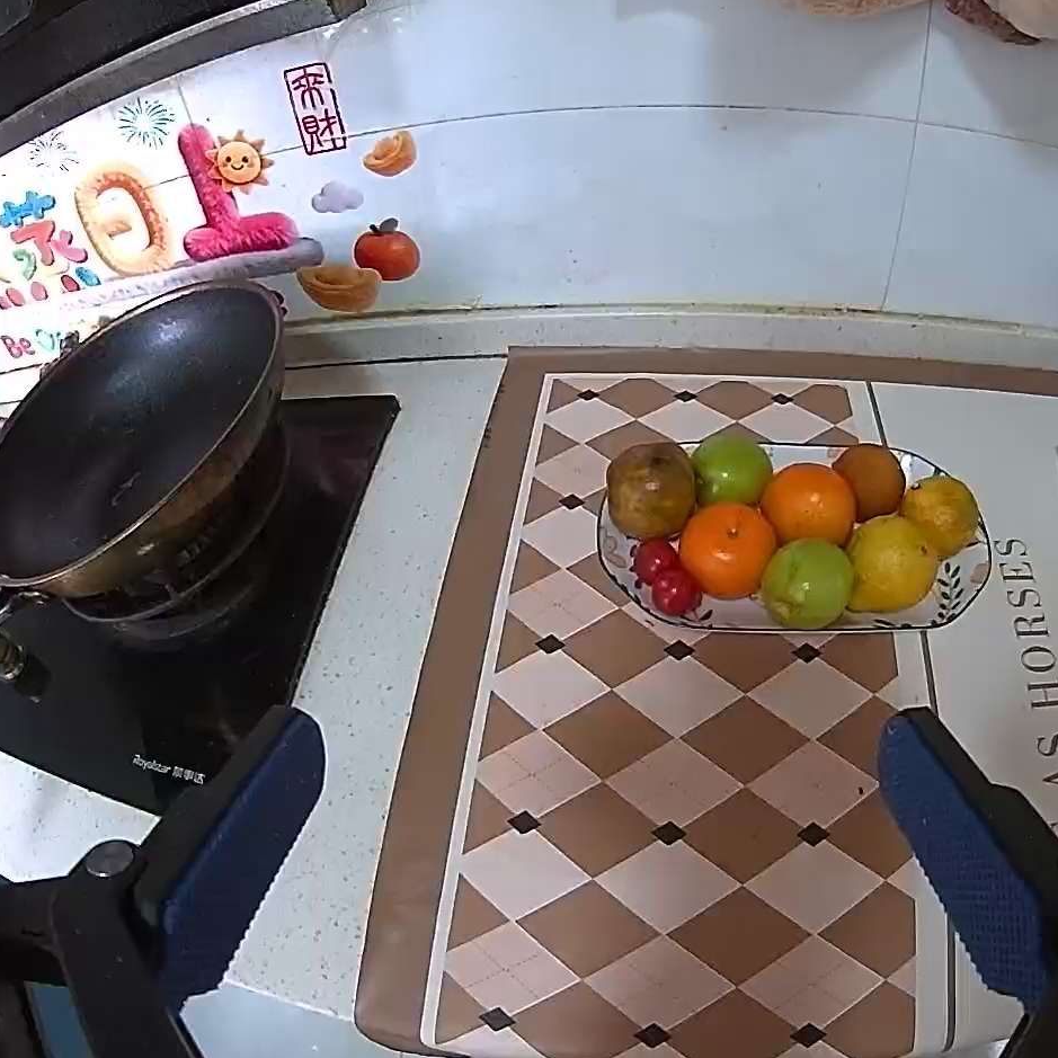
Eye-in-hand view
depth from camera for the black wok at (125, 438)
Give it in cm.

49.9 cm

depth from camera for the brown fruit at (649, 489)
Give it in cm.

42.2 cm

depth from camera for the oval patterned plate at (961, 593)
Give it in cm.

41.2 cm

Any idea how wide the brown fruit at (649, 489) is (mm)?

57 mm

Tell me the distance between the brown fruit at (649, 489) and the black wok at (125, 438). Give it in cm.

45.4 cm

